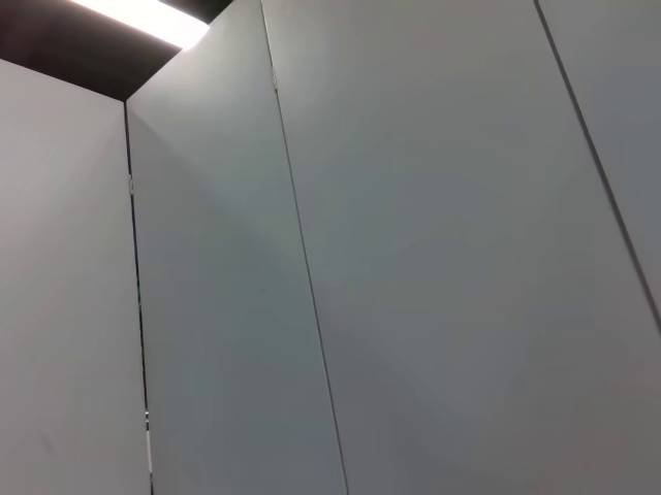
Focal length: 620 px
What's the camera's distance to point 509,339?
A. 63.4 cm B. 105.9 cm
A
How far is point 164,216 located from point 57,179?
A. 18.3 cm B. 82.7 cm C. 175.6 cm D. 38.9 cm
A
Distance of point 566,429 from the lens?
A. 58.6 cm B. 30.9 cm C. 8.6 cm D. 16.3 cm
A
